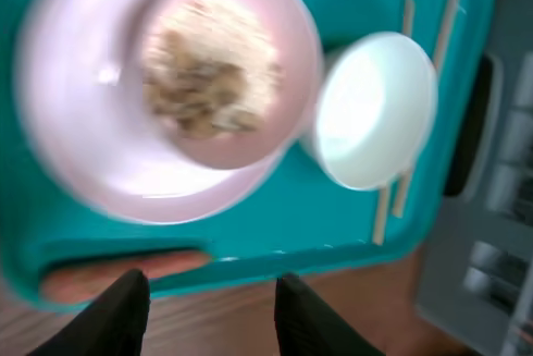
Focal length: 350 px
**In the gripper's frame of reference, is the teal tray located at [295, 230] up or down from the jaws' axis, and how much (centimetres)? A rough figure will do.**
13 cm down

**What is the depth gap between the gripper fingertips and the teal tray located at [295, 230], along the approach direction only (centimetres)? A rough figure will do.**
20 cm

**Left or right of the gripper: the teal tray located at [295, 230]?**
Right

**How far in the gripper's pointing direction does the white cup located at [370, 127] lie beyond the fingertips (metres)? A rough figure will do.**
0.22 m

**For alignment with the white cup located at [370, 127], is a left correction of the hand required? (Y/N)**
N

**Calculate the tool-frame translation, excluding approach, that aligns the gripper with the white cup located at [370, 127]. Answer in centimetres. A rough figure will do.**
14 cm right, 4 cm down

